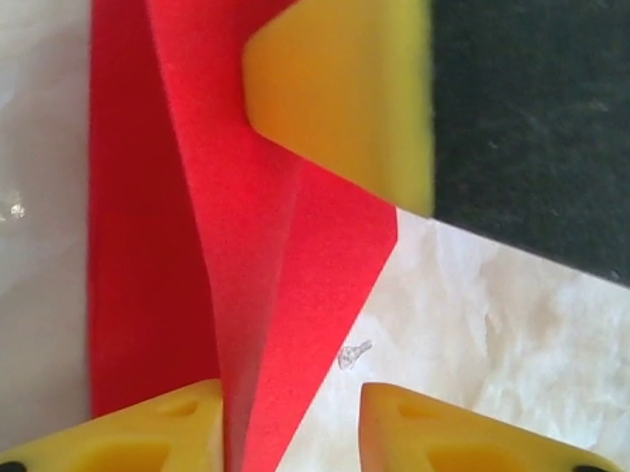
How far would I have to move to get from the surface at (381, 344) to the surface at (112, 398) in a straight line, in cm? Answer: 8.2 centimeters
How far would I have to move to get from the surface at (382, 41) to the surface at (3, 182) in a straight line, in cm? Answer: 7.0 centimeters
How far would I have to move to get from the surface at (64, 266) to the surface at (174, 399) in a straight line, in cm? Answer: 3.5 centimeters
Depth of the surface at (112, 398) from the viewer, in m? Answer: It's about 0.102 meters away.
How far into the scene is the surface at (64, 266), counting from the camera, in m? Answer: Depth: 0.100 meters.
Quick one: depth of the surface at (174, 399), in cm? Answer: Estimated at 8.3 centimeters.
